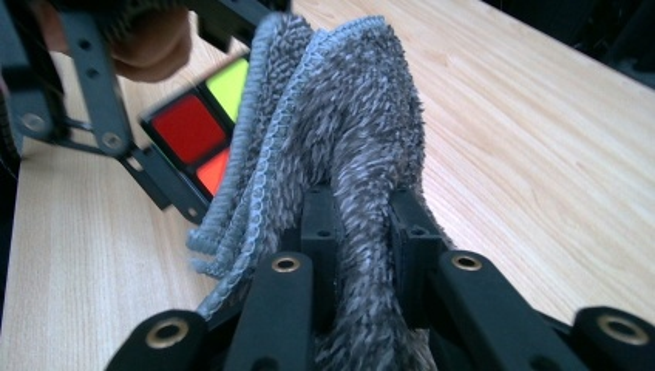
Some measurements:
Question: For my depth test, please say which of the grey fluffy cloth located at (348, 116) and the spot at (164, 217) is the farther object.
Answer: Out of the grey fluffy cloth located at (348, 116) and the spot at (164, 217), the one further from the camera is the spot at (164, 217).

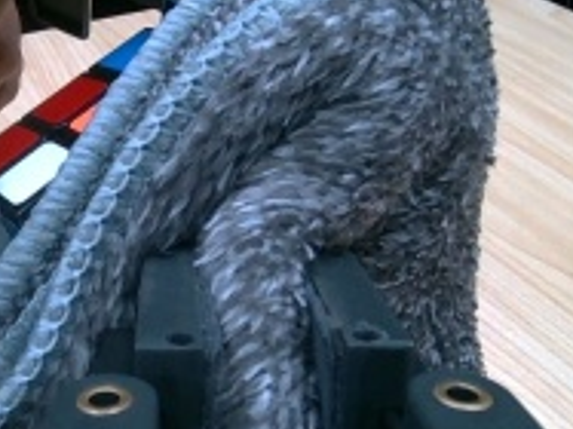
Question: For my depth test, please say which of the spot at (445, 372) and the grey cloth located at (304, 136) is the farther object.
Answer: Out of the spot at (445, 372) and the grey cloth located at (304, 136), the one further from the camera is the grey cloth located at (304, 136).

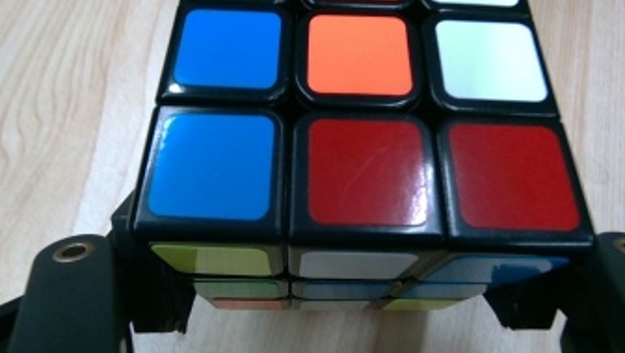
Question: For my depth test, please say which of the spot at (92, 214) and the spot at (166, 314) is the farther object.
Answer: Out of the spot at (92, 214) and the spot at (166, 314), the one further from the camera is the spot at (92, 214).

